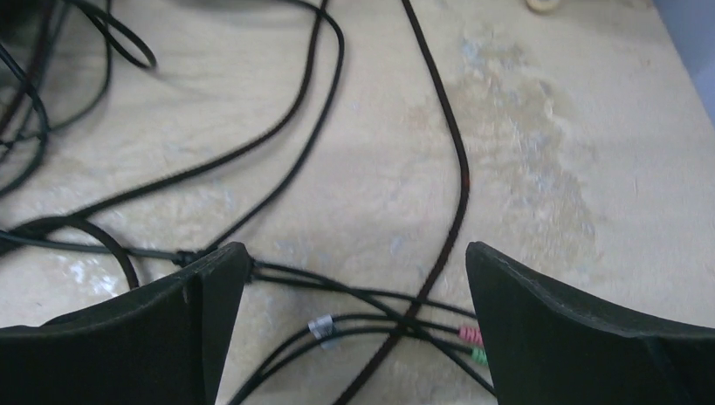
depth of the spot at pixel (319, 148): 20.6 centimetres.
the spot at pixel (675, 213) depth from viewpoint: 21.3 centimetres.
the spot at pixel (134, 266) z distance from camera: 17.3 centimetres.
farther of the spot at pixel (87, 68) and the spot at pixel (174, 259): The spot at pixel (87, 68).
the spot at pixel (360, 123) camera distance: 21.5 centimetres.
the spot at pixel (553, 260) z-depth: 19.4 centimetres.
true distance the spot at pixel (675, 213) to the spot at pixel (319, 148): 20.5 centimetres.
